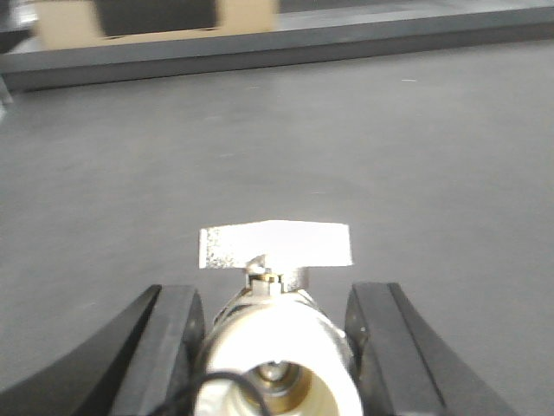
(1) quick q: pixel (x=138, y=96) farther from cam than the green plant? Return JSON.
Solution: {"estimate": null}
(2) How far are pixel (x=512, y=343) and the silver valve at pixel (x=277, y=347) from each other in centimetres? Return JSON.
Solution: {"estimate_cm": 45.1}
